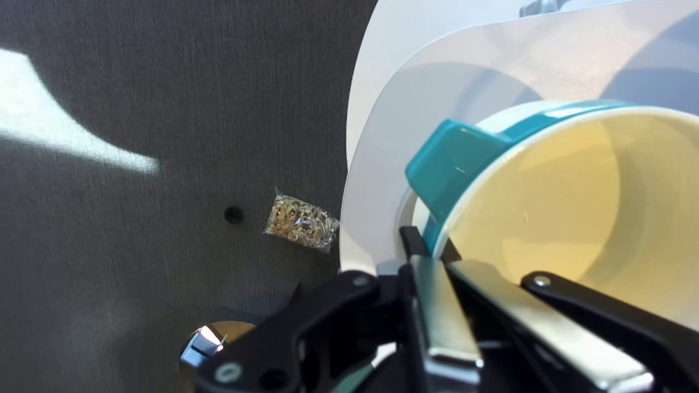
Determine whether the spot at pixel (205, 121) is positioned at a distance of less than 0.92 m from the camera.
no

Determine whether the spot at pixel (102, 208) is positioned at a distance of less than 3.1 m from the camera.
yes

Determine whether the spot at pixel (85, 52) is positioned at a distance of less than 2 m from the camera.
yes

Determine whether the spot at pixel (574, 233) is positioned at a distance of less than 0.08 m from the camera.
no

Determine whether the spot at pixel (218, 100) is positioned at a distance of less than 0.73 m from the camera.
no

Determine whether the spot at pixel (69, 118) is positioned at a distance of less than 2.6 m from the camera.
yes

